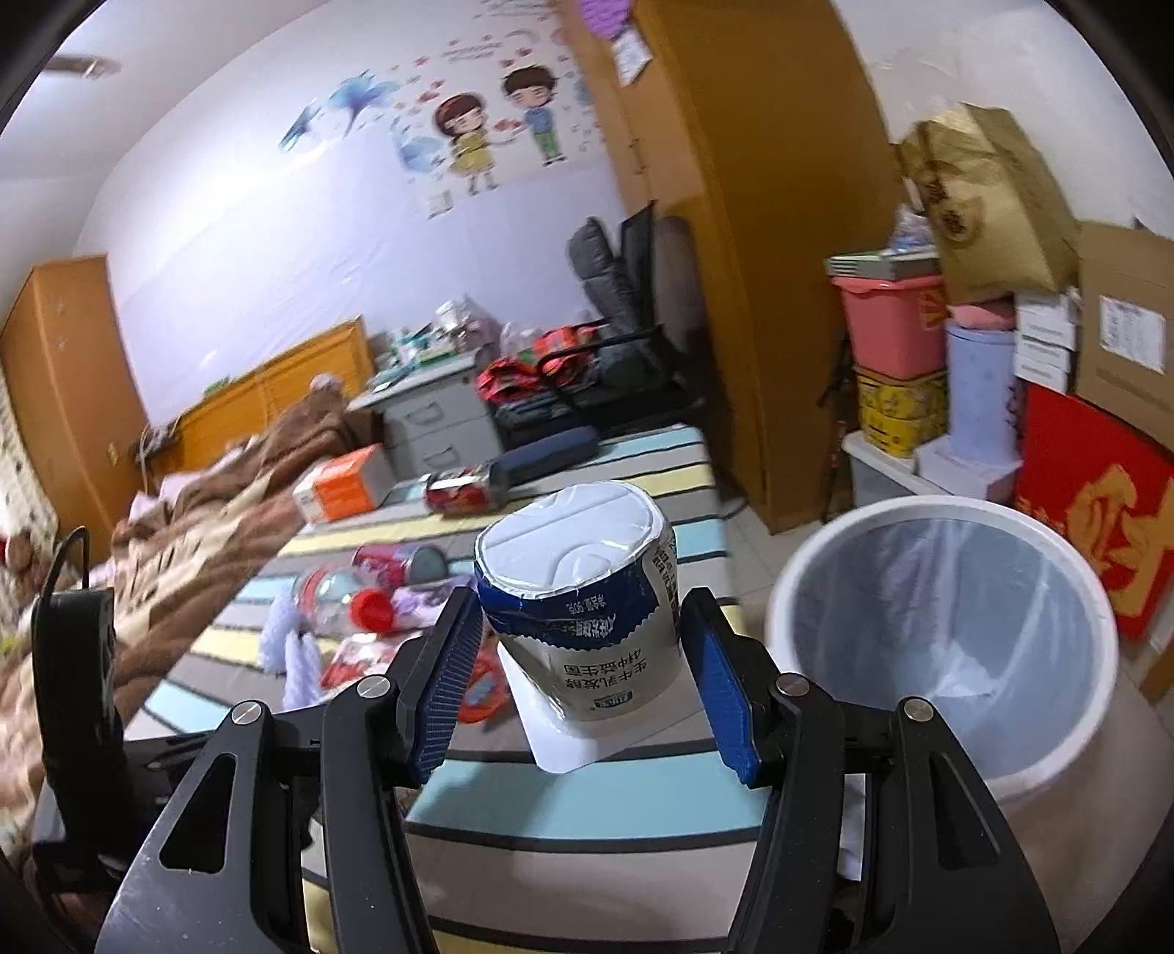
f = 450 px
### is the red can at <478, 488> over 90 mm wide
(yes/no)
No

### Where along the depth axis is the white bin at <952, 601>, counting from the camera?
The camera is 0.262 m from the white bin at <952, 601>.

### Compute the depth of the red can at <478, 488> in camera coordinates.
Its depth is about 0.455 m.

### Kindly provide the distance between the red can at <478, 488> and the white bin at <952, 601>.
Close to 0.456 m.

